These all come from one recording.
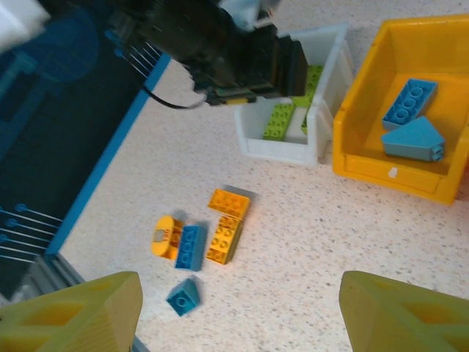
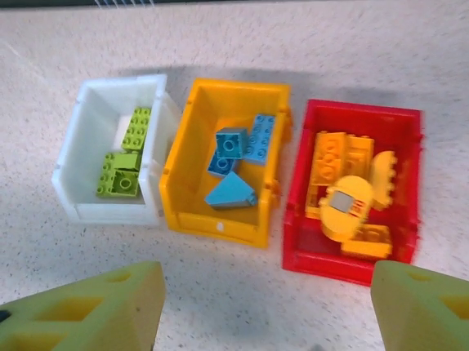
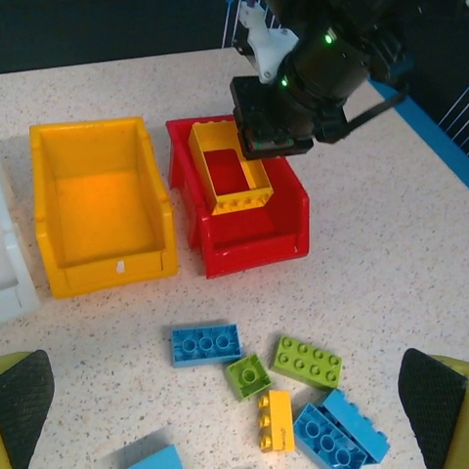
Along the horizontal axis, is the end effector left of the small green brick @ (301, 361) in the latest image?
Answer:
yes
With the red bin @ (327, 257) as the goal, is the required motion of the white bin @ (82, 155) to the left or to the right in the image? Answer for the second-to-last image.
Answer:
right
